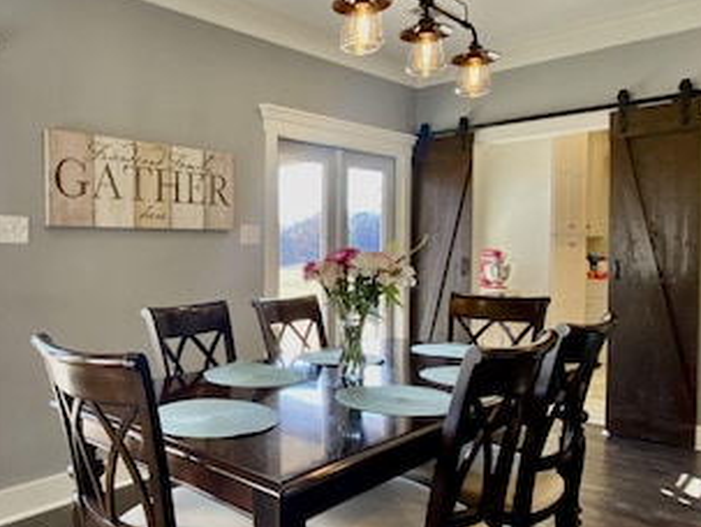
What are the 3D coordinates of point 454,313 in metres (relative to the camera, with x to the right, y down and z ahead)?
(0.49, 0.26, 3.38)

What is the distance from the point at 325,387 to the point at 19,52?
6.63 feet

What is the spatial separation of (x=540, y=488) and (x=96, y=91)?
257cm

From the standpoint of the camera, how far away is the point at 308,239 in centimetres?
446

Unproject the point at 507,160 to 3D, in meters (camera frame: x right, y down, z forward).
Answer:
(1.40, -0.98, 6.38)

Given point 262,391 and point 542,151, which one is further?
point 542,151

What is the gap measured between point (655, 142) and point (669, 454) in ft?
6.24

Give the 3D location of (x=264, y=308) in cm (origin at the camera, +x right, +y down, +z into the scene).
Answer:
(-43, 22, 292)

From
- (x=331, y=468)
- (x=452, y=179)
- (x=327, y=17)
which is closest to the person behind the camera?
(x=331, y=468)

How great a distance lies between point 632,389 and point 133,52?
372cm

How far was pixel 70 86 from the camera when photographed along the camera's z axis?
2.78m

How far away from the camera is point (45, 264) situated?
8.82 feet

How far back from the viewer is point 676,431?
4.32 m

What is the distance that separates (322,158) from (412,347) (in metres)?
1.89

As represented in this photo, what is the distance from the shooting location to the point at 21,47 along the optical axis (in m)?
2.58

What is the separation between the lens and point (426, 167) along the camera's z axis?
5.27 meters

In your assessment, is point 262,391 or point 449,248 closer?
point 262,391

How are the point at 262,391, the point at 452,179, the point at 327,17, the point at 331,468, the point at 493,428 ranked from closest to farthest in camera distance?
the point at 331,468, the point at 493,428, the point at 262,391, the point at 327,17, the point at 452,179

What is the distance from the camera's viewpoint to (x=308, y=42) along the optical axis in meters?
4.17

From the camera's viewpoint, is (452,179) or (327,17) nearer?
(327,17)

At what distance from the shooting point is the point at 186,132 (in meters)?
3.36

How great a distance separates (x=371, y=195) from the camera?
505cm

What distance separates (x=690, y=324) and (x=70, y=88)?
12.7 ft
